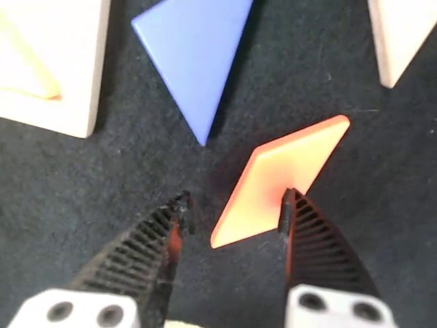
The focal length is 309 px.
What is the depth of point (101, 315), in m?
0.073
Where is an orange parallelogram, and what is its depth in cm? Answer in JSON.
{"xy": [280, 178], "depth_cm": 12.2}
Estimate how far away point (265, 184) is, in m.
0.122
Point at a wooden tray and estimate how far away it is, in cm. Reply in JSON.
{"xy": [61, 102], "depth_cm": 11.1}
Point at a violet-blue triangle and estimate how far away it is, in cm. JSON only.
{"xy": [194, 51], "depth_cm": 10.2}
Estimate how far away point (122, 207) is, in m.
0.136
